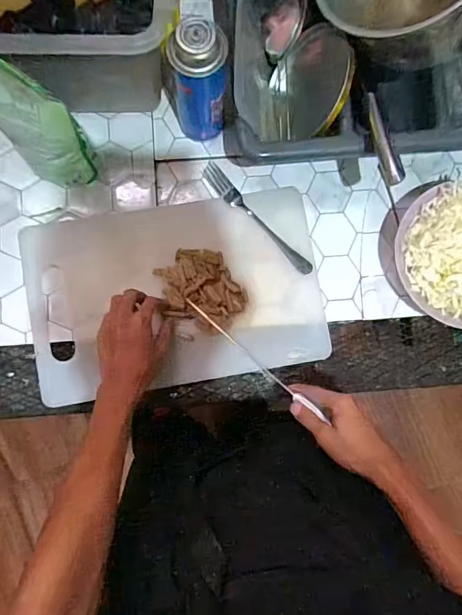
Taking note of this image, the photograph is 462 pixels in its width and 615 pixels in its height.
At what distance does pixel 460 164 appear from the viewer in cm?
65.6

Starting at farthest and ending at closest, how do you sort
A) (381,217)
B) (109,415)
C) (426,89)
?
(381,217), (426,89), (109,415)

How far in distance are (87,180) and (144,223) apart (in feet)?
0.320

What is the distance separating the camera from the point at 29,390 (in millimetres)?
618

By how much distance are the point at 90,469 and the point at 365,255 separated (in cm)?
45.3

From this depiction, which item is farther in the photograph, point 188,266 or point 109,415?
point 188,266

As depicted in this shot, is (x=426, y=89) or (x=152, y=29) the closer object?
(x=152, y=29)

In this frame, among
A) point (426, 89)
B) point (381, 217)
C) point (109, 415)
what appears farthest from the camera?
point (381, 217)

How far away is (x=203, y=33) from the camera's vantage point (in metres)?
0.479

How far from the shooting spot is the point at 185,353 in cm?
62.0

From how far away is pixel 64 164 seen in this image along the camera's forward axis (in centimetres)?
57.3

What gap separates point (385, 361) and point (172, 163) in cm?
41.5

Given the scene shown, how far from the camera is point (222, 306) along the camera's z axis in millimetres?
615

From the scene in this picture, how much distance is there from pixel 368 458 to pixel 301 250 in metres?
0.299

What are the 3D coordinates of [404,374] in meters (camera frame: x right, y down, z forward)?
(0.245, 0.095, 0.637)

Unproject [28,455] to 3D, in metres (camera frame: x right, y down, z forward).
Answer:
(-0.611, 0.449, 1.354)

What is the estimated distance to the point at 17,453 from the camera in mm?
1357

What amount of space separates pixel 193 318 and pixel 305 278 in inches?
6.55

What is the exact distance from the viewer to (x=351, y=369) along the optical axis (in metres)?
0.630

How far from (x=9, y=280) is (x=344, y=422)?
47.9cm

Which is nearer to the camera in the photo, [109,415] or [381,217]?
[109,415]

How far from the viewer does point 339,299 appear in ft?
2.078

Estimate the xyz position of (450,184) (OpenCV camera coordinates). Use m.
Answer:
(0.286, -0.160, 0.590)
